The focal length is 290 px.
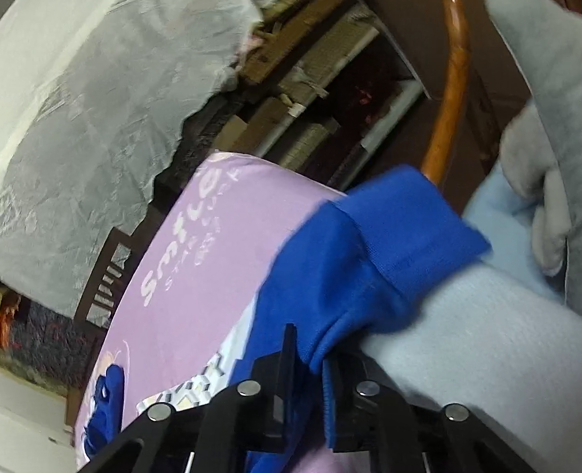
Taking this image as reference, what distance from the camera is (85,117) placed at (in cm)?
75.0

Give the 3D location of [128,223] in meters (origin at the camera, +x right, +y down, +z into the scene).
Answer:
(-0.597, -0.060, 0.934)

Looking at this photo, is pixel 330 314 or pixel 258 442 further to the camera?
pixel 330 314

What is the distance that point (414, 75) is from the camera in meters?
1.219

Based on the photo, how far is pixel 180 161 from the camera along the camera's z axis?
99.1 centimetres

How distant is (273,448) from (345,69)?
4.349ft

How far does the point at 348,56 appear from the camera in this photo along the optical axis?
39.20 inches

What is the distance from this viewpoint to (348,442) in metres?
0.058

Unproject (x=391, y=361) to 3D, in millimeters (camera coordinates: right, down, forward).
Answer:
(37, 46, 95)

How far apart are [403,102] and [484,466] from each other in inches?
58.62

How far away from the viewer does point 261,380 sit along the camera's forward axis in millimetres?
82

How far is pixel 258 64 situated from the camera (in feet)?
2.930

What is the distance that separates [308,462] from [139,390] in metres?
0.276

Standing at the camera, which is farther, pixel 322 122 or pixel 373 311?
pixel 322 122

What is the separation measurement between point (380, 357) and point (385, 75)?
1.427 metres

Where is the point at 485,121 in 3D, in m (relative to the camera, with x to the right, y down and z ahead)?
(0.277, -0.176, 0.324)

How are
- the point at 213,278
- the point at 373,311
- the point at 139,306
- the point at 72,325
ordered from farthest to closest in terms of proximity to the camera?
the point at 72,325 > the point at 139,306 > the point at 213,278 > the point at 373,311

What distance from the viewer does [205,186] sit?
0.412 metres

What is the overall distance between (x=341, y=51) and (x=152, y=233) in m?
1.016

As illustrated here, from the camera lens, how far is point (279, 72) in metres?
0.953

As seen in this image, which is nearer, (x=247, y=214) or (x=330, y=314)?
(x=330, y=314)

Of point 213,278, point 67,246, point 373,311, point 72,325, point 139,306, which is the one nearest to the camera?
point 373,311

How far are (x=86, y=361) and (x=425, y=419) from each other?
1672 mm
